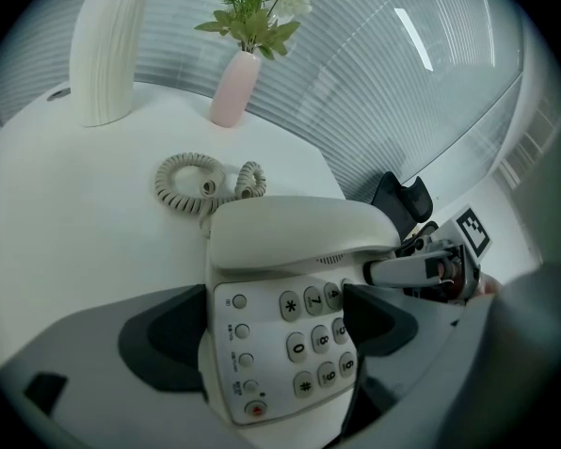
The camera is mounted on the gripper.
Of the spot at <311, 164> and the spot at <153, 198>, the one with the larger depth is the spot at <311, 164>.
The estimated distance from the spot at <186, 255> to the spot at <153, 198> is 6.5 centimetres.
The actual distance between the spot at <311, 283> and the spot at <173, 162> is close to 17.3 centimetres.
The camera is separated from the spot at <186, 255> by 10.3 centimetres.
